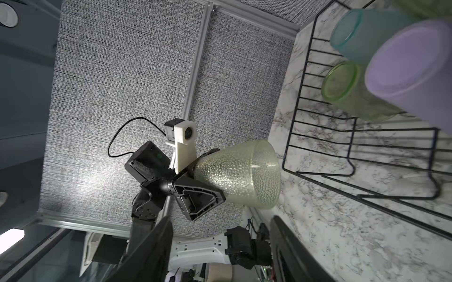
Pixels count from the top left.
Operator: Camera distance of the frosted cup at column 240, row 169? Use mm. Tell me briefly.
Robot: Roughly 196 millimetres from the viewpoint.
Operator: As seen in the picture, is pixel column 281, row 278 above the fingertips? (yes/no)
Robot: No.
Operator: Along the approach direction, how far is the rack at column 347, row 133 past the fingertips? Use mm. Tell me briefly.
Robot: 243 millimetres in the pointing direction.
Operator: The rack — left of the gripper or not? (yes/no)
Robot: no
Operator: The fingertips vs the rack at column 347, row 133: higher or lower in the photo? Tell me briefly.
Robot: In the photo, the fingertips appear lower than the rack at column 347, row 133.
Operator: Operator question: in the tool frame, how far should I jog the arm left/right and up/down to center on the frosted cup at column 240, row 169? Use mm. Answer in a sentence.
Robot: It's 29 millimetres right and 37 millimetres down in the gripper's frame.
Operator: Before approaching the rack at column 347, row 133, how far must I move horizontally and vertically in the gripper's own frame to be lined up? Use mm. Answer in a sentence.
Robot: To center the rack at column 347, row 133 on the tool axis, the gripper moves 283 millimetres right and 64 millimetres down.
